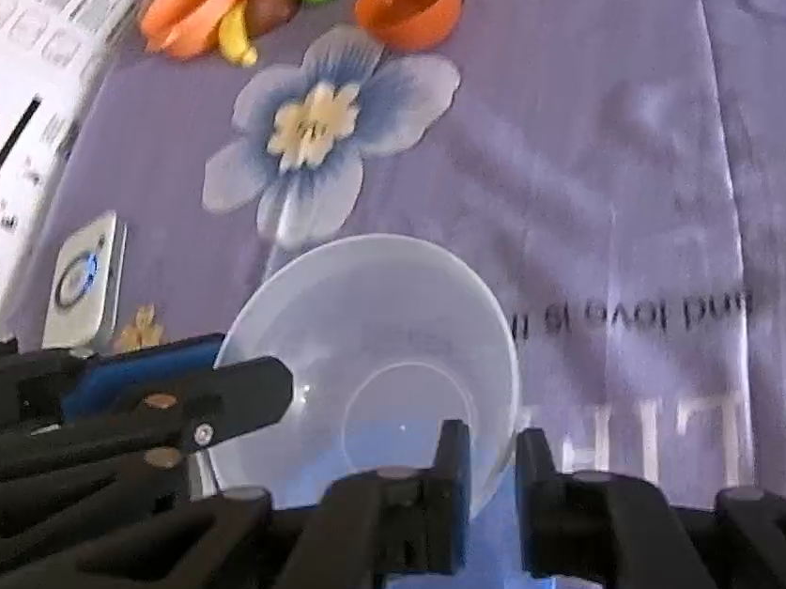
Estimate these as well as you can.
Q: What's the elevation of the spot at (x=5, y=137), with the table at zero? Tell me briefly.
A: Its height is 3.9 cm.
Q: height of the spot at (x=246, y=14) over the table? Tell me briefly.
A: It's 1.7 cm up.
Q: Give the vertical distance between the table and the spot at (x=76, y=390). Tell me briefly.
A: It's 14.7 cm up.
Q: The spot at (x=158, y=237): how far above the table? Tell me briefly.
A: It's 0.0 cm up.
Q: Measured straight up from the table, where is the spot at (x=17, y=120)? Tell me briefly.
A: It's 3.7 cm up.
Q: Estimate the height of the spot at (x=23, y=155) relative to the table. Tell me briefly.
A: It's 1.9 cm up.
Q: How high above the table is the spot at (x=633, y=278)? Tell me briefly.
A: Its height is 0.0 cm.
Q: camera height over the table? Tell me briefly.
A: The camera is at 25.2 cm.
